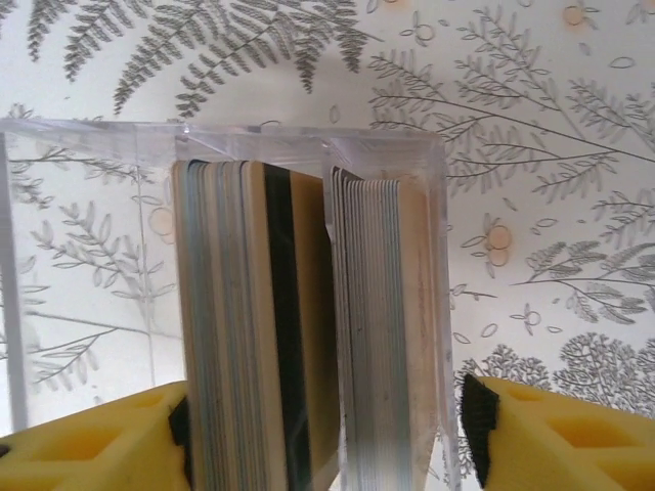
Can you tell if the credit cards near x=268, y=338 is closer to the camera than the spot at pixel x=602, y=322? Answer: Yes.
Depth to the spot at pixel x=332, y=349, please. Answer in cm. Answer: 9.9 centimeters.
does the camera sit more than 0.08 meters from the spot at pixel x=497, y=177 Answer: Yes.
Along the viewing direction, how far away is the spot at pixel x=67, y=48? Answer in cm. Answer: 13.4 centimeters.
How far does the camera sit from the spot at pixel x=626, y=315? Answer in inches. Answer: 6.7 inches.
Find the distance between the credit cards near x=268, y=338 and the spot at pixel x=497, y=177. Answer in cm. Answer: 12.3 centimeters.
